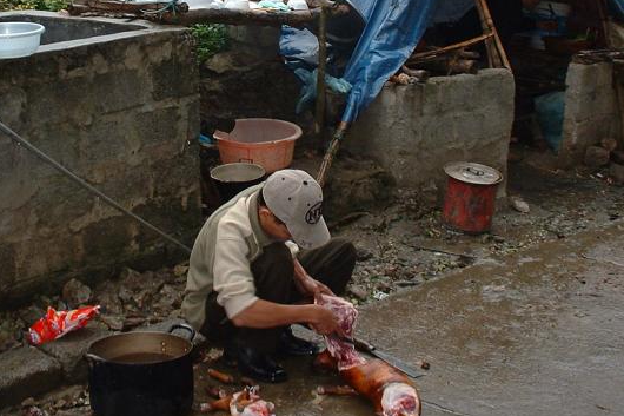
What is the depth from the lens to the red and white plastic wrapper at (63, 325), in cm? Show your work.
Edges: (27, 338), (98, 305)
Physical span parallel to the image plane ≈ 39.2 cm
Apparent span = √((98 − 27)² + (338 − 305)²) = 78 px
Focal length ≈ 970 px
Distance = focal length × physical span / apparent span = 970 × 39.2 / 78 = 487.5 cm
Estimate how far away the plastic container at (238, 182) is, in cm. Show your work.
Edges: (214, 190), (260, 166)
Physical span parallel to the image plane ≈ 33.9 cm
Apparent span = √((260 − 214)² + (190 − 166)²) = 52 px
Distance = focal length × physical span / apparent span = 970 × 33.9 / 52 = 632.4 cm
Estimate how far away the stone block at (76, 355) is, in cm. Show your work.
Edges: (43, 353), (104, 323)
Physical span parallel to the image plane ≈ 33.3 cm
Apparent span = √((104 − 43)² + (353 − 323)²) = 68 px
Distance = focal length × physical span / apparent span = 970 × 33.3 / 68 = 475.0 cm
